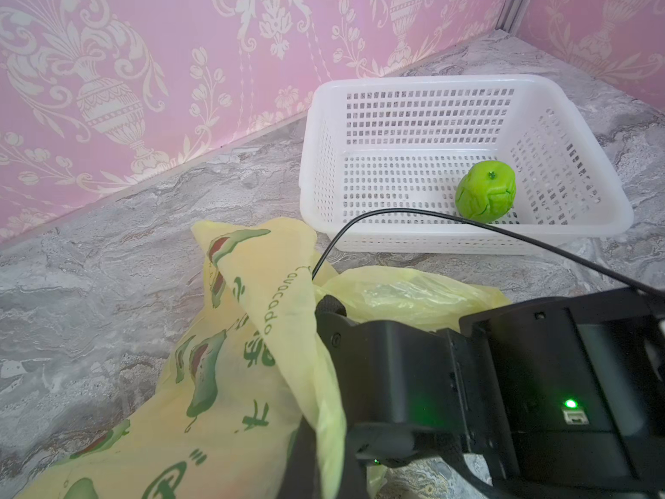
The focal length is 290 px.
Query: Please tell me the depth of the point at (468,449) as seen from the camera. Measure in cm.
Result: 12.4 cm
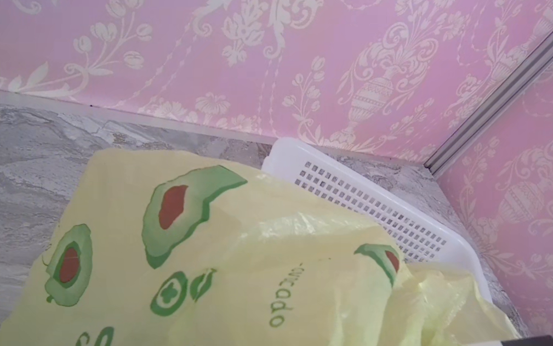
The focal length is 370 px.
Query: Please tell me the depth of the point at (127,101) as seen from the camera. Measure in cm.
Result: 55.7 cm
